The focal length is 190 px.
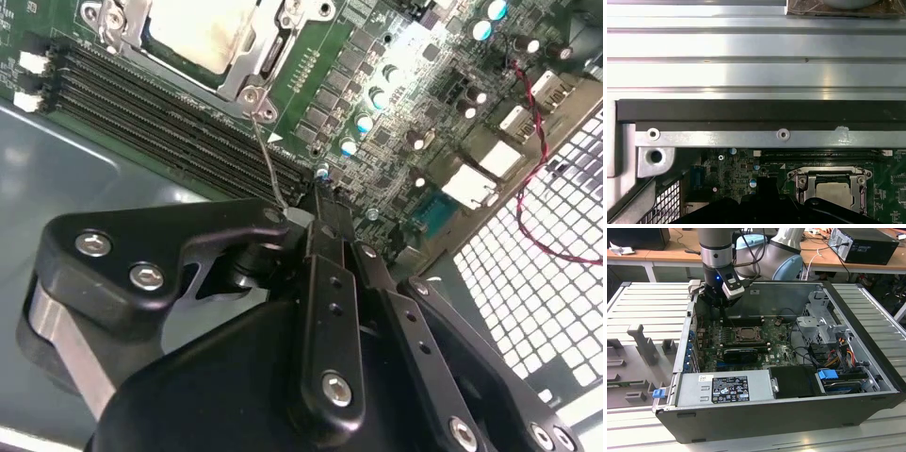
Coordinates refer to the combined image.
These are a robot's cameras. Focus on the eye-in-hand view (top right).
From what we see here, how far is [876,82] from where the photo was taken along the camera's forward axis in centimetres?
25.3

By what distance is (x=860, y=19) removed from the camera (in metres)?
0.252

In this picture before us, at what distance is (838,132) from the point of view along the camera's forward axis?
7.3 cm

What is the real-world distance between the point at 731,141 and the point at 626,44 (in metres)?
0.260

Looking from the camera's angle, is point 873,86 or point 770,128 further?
point 873,86

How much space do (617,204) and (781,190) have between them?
0.176 metres

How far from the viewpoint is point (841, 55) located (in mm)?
253

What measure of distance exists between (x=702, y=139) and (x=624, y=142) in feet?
0.103

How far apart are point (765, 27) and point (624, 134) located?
0.228m

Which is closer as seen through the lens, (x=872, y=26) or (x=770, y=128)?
(x=770, y=128)

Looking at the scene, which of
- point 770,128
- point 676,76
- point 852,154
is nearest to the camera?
point 770,128

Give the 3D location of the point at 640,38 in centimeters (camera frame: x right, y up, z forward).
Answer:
(-15.5, 10.2, 24.7)

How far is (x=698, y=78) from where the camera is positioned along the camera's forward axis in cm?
24.8

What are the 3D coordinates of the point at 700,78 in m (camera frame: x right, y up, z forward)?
(-0.073, 0.048, 0.248)

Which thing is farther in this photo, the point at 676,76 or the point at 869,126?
the point at 676,76

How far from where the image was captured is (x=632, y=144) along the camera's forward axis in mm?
73

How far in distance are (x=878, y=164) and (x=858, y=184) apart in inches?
1.46

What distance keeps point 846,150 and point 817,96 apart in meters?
0.079

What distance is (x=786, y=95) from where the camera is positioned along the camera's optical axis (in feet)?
0.826

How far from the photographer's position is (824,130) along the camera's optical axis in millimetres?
73

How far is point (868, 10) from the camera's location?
0.791 feet

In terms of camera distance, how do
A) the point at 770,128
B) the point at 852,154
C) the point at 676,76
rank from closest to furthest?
the point at 770,128 < the point at 852,154 < the point at 676,76

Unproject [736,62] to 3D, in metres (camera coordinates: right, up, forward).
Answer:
(-0.026, 0.069, 0.251)
